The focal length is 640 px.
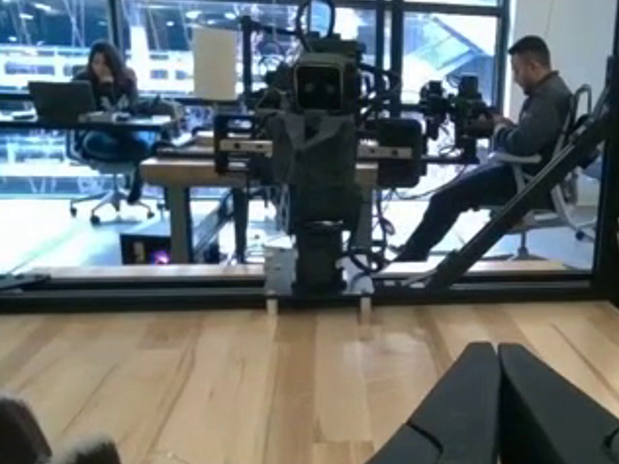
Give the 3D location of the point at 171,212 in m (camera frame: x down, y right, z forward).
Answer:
(-0.056, -0.401, 2.038)

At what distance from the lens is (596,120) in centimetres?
70.8

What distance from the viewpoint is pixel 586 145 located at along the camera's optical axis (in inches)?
27.98

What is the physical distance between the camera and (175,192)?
6.620 ft

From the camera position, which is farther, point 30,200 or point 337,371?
point 30,200

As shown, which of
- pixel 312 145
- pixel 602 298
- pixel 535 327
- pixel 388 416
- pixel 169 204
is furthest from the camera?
pixel 169 204

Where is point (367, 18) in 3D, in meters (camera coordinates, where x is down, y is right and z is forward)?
(-1.332, 0.373, 4.039)

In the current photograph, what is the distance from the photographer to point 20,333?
2.352 feet

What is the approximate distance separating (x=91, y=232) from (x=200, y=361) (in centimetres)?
347.4

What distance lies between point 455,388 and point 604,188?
0.730 m

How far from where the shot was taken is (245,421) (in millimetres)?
513

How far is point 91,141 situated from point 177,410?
3579mm

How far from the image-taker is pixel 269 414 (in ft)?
1.720

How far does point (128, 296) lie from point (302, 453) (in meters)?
0.378

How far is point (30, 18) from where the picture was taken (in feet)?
14.243

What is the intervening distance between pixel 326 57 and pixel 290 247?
0.247 metres

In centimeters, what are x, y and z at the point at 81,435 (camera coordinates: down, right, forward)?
(15.3, -16.7, 50.9)

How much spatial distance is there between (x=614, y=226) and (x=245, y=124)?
451mm

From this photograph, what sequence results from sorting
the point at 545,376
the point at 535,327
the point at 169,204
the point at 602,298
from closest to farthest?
the point at 545,376, the point at 535,327, the point at 602,298, the point at 169,204

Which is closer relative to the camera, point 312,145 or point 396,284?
point 312,145

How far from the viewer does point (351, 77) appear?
59.6 centimetres

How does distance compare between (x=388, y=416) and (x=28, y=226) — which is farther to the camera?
(x=28, y=226)

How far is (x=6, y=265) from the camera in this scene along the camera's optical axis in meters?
3.461
